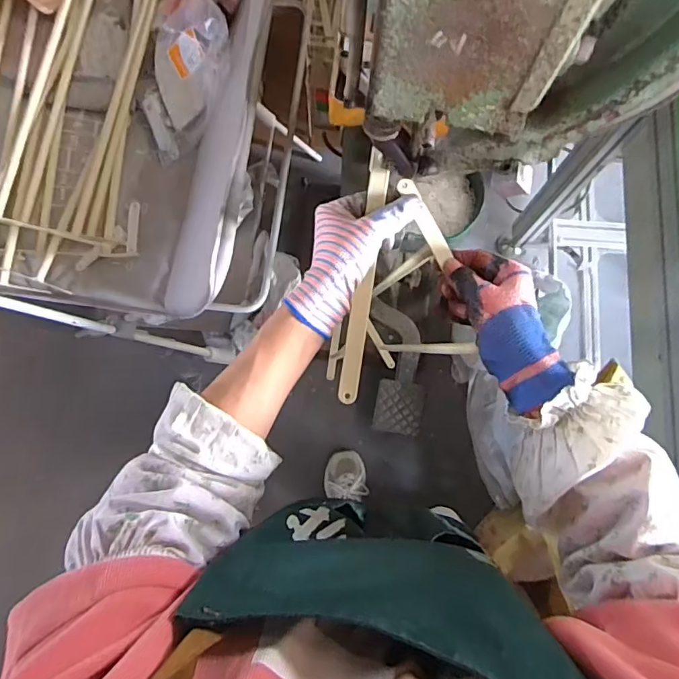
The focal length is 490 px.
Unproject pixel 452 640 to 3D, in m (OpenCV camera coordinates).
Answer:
(0.062, 0.165, 0.271)

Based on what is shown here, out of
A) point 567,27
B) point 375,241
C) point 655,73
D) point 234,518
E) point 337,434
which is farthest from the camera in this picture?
point 337,434

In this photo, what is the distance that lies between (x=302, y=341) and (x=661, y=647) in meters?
0.321

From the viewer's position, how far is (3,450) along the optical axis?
6.735 feet

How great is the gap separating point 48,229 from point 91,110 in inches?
9.38

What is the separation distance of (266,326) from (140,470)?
0.494ft

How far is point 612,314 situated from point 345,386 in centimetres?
139.6

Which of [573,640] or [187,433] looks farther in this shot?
[187,433]

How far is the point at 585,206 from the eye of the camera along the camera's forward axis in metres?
1.649

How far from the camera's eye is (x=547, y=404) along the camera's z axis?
38.2cm

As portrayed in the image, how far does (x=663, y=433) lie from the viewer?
2.564 ft

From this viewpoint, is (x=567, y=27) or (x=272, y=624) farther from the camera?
(x=272, y=624)

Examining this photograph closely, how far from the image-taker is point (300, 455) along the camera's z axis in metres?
1.538

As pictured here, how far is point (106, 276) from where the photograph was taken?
0.832 metres

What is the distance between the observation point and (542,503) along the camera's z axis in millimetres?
396

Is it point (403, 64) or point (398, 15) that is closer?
point (398, 15)

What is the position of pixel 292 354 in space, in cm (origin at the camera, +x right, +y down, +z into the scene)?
(-4.1, 1.3, 43.0)

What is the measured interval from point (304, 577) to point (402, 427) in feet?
3.914

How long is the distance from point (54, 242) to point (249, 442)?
62.4cm

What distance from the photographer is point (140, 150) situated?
846 millimetres

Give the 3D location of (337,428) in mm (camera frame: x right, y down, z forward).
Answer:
(-5, 273, 1514)

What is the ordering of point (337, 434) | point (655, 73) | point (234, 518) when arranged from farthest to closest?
point (337, 434) > point (234, 518) > point (655, 73)

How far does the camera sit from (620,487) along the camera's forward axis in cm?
37.0
